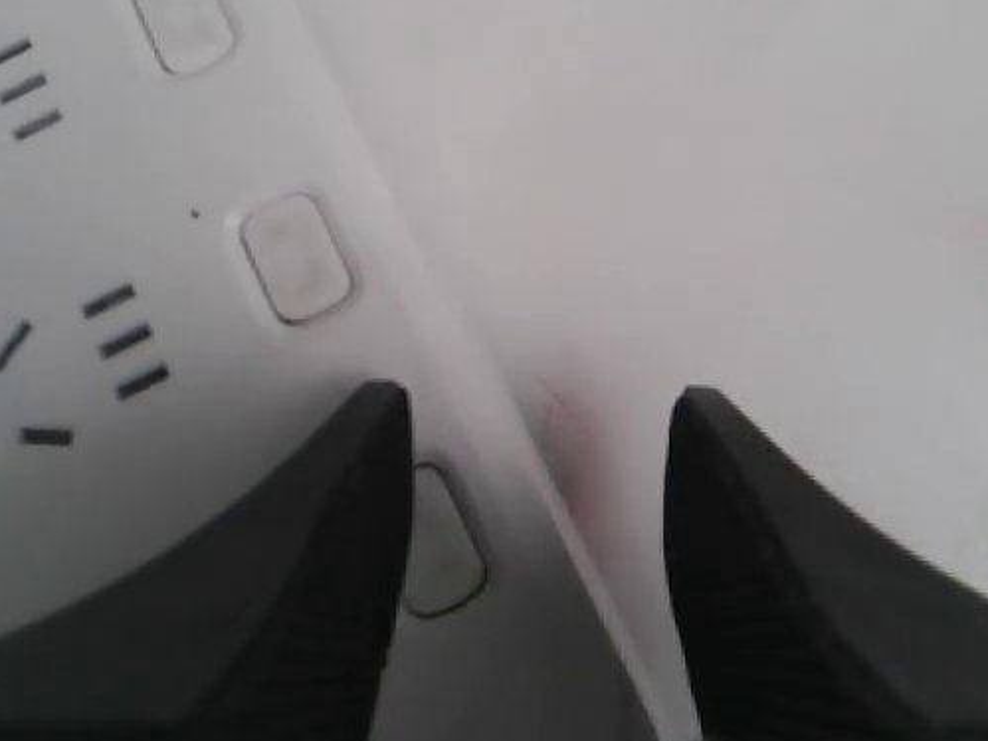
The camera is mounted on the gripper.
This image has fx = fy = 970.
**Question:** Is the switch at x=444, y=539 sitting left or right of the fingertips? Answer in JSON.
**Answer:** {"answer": "left"}

